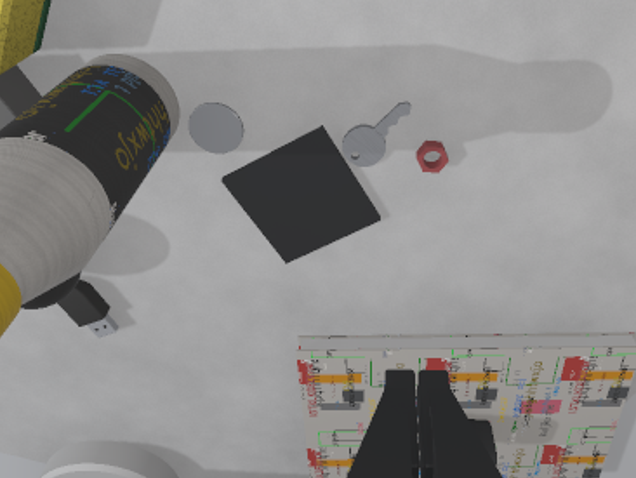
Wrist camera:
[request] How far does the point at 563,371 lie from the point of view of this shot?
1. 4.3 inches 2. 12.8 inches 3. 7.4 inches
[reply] 2
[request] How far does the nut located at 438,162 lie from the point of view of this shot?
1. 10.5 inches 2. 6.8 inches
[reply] 1
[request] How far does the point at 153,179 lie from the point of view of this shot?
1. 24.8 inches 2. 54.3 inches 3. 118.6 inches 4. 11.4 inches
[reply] 4
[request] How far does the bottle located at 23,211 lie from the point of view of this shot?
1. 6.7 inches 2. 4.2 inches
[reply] 1
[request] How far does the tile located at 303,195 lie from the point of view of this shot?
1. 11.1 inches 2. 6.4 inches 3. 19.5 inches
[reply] 1
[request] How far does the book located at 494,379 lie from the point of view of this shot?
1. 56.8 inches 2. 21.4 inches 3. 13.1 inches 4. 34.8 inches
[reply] 3
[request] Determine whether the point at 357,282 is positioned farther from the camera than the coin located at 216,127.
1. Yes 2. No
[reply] 1
